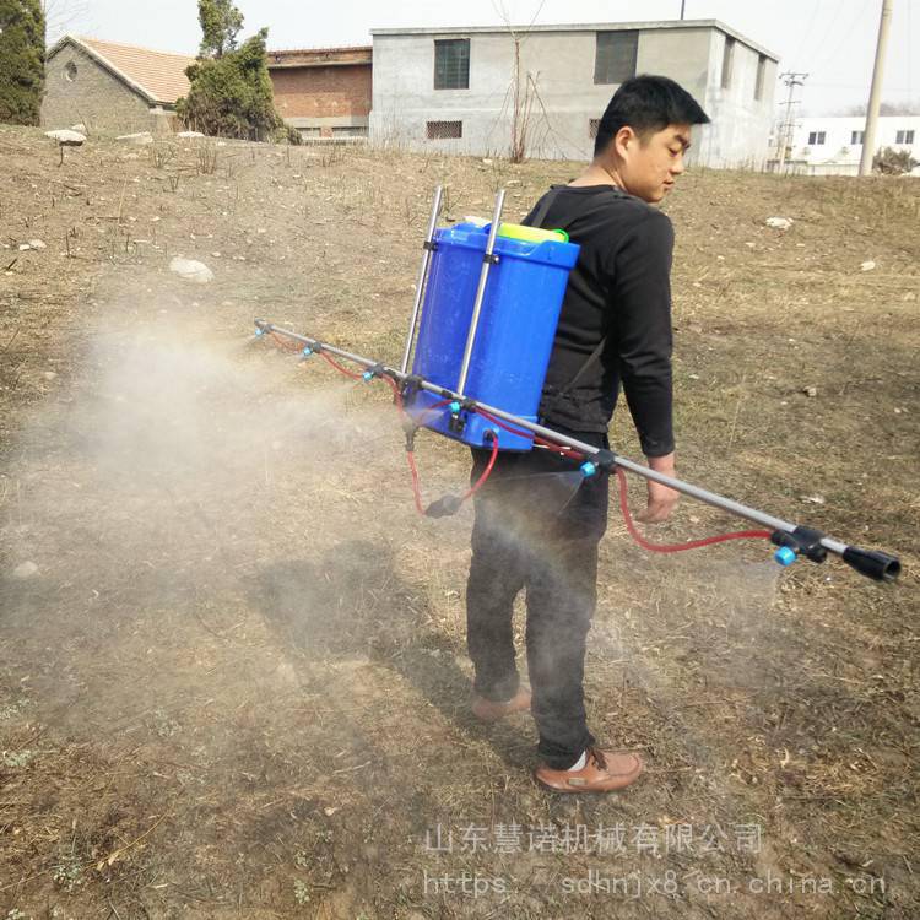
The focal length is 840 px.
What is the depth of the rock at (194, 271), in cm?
733.2
